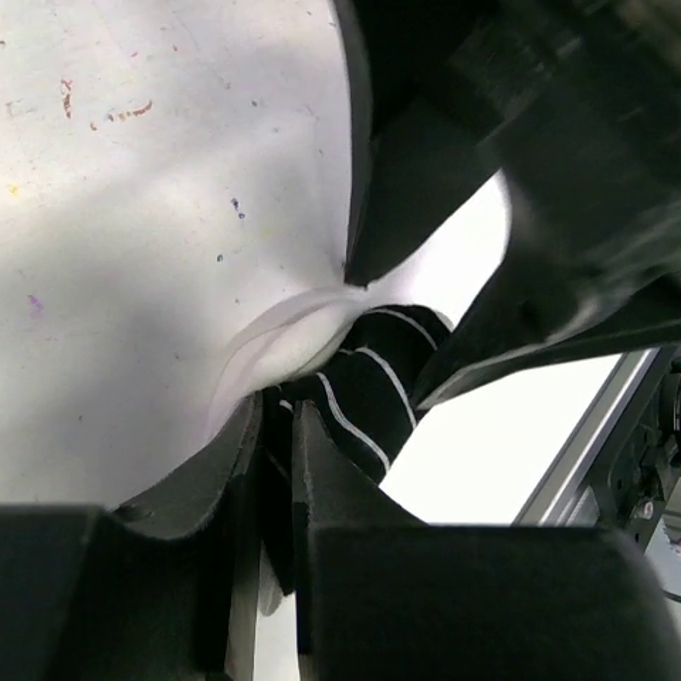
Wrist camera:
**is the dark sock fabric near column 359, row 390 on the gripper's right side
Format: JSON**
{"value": true}

